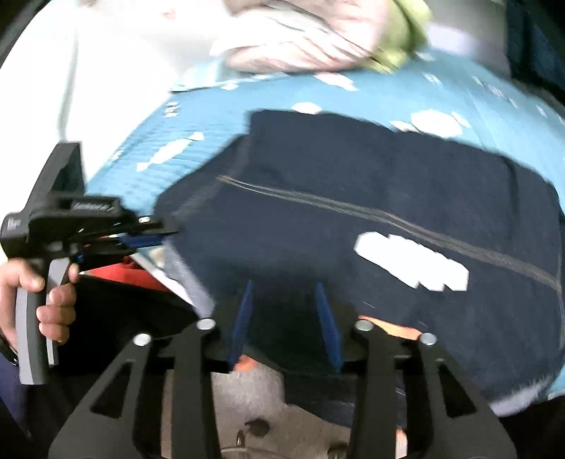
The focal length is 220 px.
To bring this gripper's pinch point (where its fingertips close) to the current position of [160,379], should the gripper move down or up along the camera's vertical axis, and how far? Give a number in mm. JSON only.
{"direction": "down", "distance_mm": 20}

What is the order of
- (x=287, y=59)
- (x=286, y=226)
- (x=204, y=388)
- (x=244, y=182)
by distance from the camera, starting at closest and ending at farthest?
(x=204, y=388)
(x=286, y=226)
(x=244, y=182)
(x=287, y=59)

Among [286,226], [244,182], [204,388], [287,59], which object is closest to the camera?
[204,388]

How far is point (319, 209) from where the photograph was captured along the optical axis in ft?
0.69

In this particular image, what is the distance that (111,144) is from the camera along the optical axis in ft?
1.69

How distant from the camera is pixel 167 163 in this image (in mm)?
373

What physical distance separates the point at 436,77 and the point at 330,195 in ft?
1.91

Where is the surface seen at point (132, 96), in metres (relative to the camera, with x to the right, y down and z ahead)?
(-0.527, -0.464, 0.511)

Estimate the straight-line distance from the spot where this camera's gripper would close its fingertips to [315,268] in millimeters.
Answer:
55

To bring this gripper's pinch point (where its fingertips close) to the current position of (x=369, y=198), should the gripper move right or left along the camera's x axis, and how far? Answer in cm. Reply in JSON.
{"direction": "right", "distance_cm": 8.6}

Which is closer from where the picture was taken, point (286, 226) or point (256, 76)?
point (286, 226)

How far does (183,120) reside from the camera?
1.556ft

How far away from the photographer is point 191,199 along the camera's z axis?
23.6cm

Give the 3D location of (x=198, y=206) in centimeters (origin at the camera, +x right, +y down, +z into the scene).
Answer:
(-9.5, -2.7, 23.0)

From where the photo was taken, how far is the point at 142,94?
0.54 metres

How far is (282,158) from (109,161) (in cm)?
59.8

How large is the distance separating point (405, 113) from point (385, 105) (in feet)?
0.15

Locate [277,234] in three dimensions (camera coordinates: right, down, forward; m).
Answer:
(-0.006, 0.004, 0.200)

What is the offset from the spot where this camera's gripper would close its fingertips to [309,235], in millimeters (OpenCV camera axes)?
(22, -31, 67)

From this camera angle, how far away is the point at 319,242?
0.629 feet

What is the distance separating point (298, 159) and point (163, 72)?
2.495ft

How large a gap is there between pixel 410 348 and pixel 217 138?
1.411ft

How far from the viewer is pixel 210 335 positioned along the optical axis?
0.07m

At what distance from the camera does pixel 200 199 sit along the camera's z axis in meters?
0.24

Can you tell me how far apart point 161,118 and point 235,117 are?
316mm

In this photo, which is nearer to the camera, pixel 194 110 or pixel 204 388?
pixel 204 388

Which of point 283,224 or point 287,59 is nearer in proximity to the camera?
point 283,224
